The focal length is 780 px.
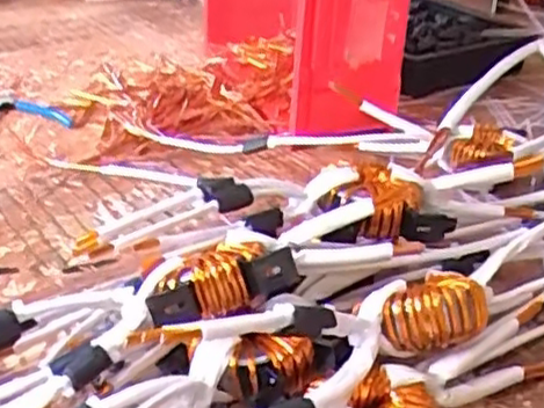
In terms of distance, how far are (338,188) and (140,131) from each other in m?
0.356

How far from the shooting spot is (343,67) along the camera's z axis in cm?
86.0

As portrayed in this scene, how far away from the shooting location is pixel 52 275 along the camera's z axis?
26.74 inches

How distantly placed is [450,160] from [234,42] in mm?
436

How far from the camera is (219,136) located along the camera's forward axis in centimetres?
88.1

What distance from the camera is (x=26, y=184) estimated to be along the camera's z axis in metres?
0.823

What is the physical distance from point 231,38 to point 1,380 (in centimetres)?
66.4

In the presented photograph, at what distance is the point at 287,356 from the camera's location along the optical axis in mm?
513

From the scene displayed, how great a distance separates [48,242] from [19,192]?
104 millimetres

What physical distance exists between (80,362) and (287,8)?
2.014 ft

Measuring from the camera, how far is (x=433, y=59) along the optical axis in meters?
1.046

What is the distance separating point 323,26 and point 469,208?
25.1 centimetres

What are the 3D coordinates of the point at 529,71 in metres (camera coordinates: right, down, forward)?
(0.338, -0.174, 1.011)

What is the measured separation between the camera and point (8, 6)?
135.5 centimetres

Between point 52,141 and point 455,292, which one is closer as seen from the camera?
point 455,292

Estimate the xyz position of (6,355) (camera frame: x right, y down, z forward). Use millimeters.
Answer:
(-192, 110, 569)

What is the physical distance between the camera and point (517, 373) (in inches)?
21.79

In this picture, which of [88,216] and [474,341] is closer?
[474,341]

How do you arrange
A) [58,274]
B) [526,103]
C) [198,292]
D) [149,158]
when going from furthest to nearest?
[526,103]
[149,158]
[58,274]
[198,292]

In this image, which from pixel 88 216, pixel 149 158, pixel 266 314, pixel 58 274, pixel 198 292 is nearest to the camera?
pixel 266 314

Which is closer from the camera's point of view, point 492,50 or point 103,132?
point 103,132

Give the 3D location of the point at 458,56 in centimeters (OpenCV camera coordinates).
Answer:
(24.9, -19.7, 102.8)

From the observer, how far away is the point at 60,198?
0.799 metres
